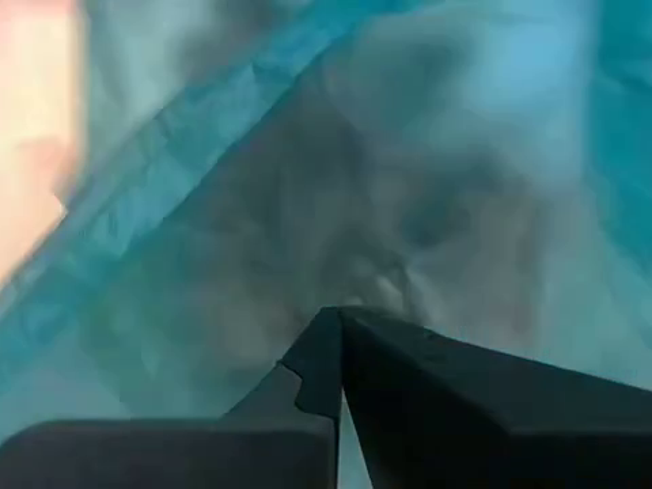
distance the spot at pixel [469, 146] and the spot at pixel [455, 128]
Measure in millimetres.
8 millimetres
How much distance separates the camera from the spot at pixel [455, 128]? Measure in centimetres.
14.9 centimetres
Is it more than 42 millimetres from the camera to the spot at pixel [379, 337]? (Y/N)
Y
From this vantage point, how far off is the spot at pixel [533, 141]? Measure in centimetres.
15.4 centimetres
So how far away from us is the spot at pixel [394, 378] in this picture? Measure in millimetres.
69 millimetres
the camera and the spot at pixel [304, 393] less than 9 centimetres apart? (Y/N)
Y
